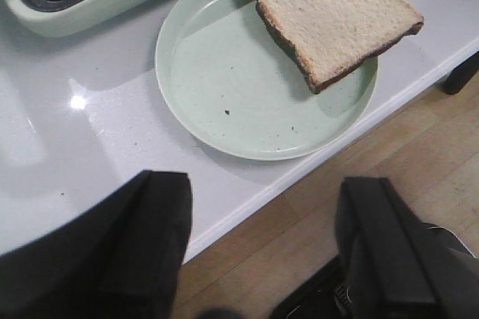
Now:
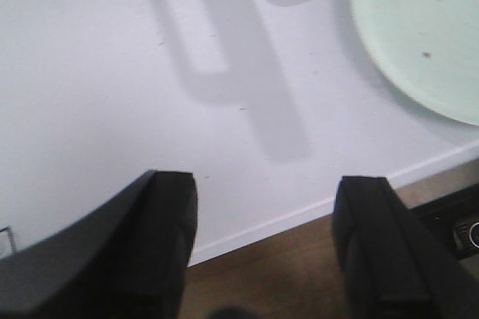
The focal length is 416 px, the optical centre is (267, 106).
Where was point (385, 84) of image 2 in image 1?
[199, 143]
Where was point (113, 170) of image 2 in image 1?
out of view
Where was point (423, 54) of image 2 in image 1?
[224, 111]
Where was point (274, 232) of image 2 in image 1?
hidden
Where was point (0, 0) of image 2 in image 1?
out of view
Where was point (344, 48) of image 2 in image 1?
[159, 119]
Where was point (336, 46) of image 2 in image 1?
[152, 118]
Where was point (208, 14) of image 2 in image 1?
[23, 108]
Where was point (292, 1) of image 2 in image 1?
[107, 85]
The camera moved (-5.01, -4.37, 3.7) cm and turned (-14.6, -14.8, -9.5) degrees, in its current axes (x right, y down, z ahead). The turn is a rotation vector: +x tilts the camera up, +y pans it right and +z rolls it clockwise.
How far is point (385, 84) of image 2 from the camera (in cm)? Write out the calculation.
Same point in image 1: (199, 143)
Lens distortion: small
With the camera's turn undone = (199, 143) rotated by (14.6, 14.8, 9.5) degrees = (311, 33)
Disparity in x = 311 - 385 = -74 px
Pixels from centre = 311 - 267 = 44 px
Depth = (focal length · move right - pixels from centre · move ahead) / disparity = (416 · (-5.01) - 44 · 3.7) / (-74) = (-2084.16 - 162.8) / (-74) = -2246.96 / (-74) = 30.4 cm
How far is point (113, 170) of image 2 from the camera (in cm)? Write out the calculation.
Same point in image 1: out of view, so can't triangulate
Depth by eye ≈ 33.1 cm
